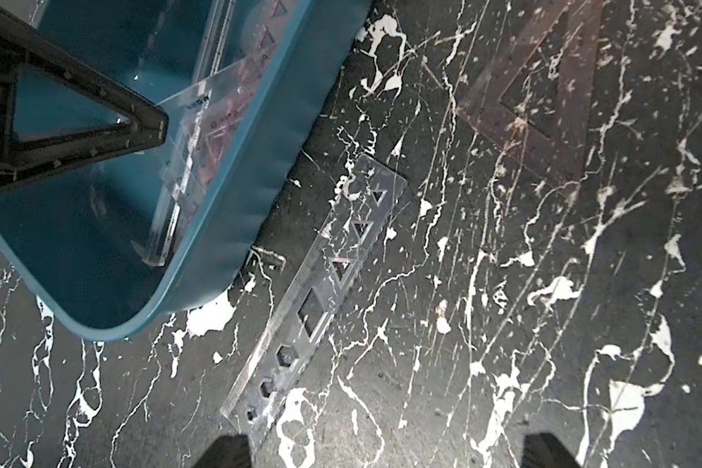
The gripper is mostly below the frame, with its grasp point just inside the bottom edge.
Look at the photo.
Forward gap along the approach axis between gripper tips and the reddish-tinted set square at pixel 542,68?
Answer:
Around 16.5 centimetres
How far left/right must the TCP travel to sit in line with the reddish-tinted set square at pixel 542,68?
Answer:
Right: 6.8 centimetres
